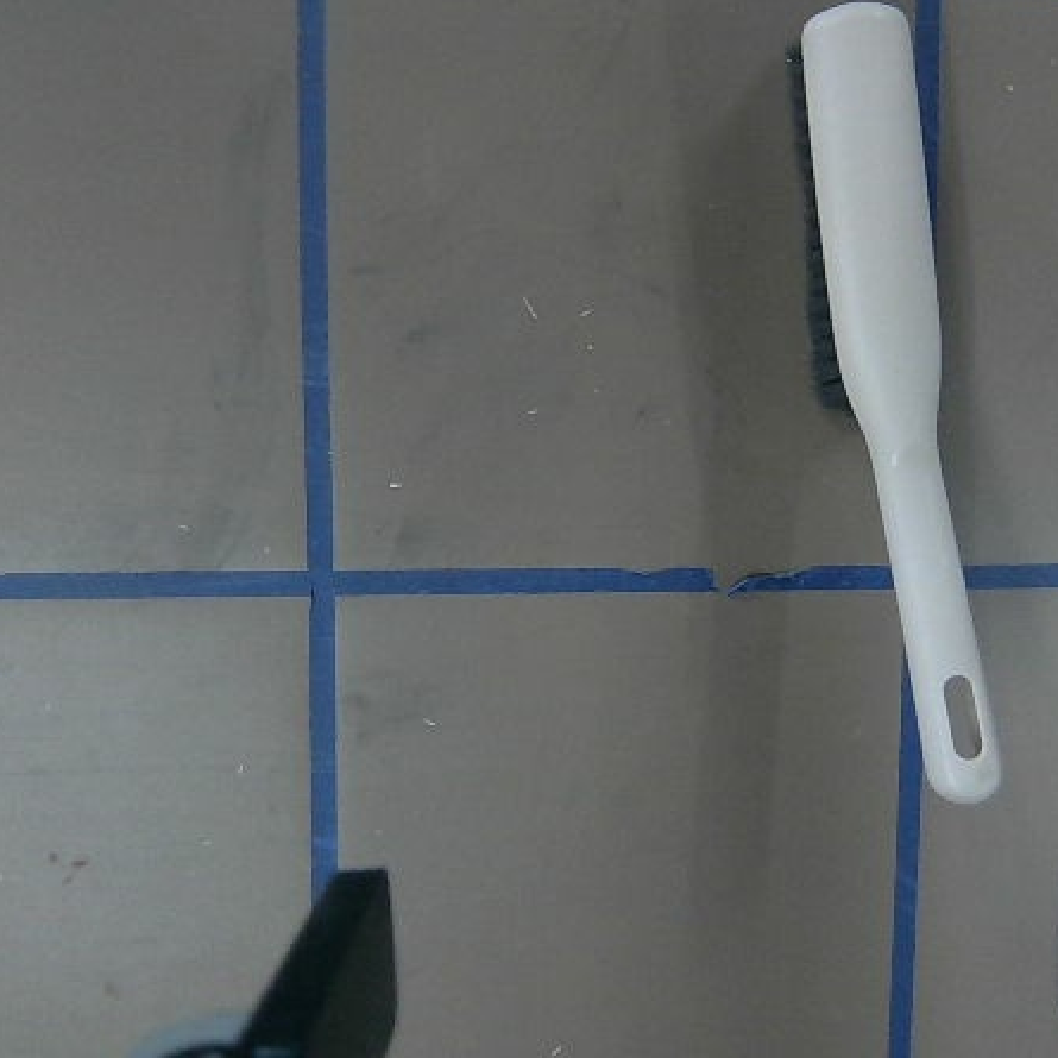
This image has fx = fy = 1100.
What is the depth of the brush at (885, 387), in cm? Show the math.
True size ≈ 26.7 cm
Edge pixels: (838, 7), (935, 791)
Size in the image = sqrt((935 - 838)^2 + (791 - 7)^2) = 790 px
Depth = focal length * true size / size in the image = 1100 * 26.7 / 790 = 37.2 cm
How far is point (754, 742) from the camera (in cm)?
45.1
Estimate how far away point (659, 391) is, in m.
0.43
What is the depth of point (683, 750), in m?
0.45
